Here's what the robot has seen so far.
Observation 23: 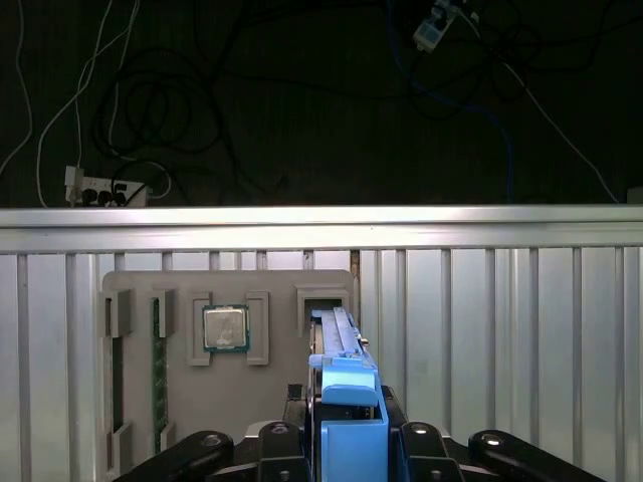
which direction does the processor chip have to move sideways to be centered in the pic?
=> right
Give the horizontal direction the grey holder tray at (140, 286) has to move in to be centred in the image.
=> right
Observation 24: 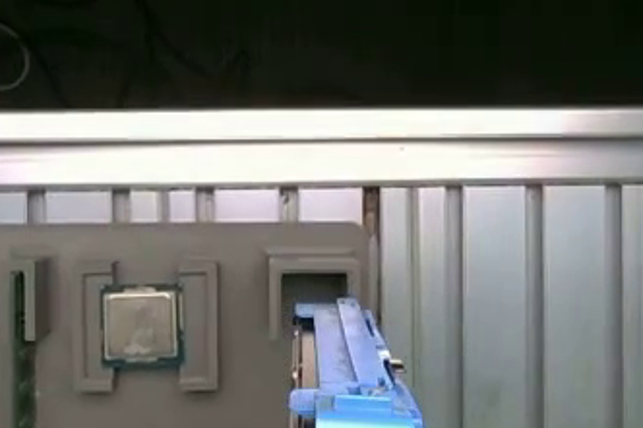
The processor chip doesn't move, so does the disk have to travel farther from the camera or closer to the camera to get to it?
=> farther
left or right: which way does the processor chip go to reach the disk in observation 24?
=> right
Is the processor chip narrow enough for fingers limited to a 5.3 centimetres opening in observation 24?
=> yep
